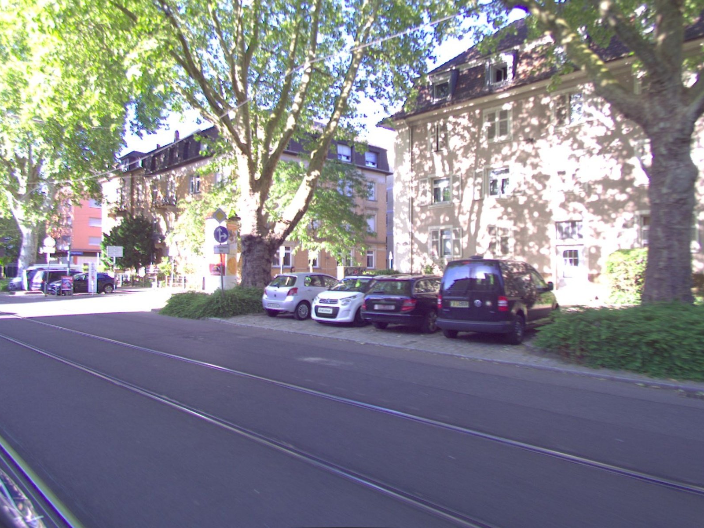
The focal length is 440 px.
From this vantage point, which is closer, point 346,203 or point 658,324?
point 658,324

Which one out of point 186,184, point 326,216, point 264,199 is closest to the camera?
point 264,199

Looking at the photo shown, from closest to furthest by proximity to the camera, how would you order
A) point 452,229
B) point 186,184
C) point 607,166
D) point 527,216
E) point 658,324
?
point 658,324 < point 607,166 < point 527,216 < point 452,229 < point 186,184

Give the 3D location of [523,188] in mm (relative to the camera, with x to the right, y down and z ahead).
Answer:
(8385, -3589, 21509)

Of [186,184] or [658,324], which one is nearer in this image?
[658,324]

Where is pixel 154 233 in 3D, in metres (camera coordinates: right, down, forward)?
(-21.78, -3.21, 48.03)

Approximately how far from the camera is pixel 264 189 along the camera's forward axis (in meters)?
17.0

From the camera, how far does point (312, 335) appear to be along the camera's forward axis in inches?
442

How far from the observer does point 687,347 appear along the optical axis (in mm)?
6660

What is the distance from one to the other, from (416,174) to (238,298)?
46.8 feet

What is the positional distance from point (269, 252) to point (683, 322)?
1306 centimetres

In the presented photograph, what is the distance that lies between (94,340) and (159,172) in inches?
1552

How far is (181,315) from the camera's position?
1543cm

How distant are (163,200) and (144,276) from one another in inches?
378

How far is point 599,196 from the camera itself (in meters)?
19.4

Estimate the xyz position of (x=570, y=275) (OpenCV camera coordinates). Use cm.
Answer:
(1006, 51, 2037)

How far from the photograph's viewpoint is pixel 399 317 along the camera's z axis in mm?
10665

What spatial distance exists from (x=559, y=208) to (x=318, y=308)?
13.8 meters

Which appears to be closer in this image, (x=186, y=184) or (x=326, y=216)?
(x=326, y=216)

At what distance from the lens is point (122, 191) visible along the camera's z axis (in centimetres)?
5244

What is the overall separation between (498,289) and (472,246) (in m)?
14.7

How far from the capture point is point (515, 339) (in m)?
9.07

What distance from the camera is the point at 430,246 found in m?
24.9
